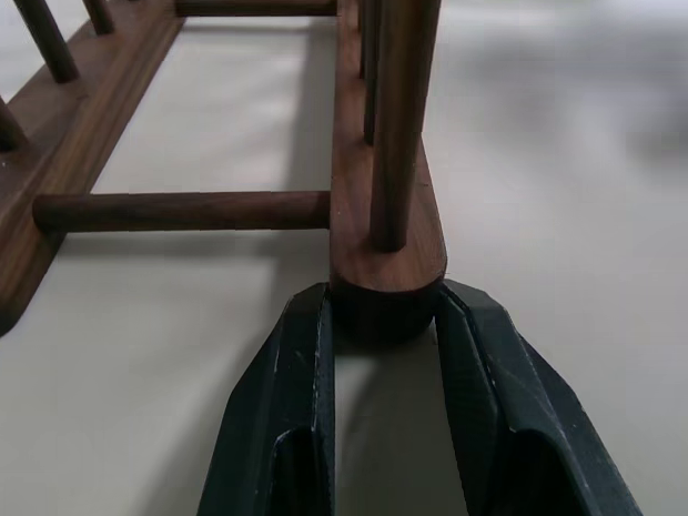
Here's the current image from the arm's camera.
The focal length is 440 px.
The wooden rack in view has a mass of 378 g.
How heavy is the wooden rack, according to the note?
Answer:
378 g
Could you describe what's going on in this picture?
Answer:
A dark wooden frame made of rails and round rods rests on a pale, smooth surface. Two black gripper fingers reach in from the bottom of the view, one on each side of the rounded end of a rail. Soft shadows fall across the surface around it.
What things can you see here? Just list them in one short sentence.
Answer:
I can see a dark wooden rack with round rods, two black gripper fingers and a pale surface.
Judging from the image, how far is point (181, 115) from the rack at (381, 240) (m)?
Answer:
0.115
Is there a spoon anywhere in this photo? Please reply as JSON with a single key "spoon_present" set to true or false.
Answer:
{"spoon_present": false}
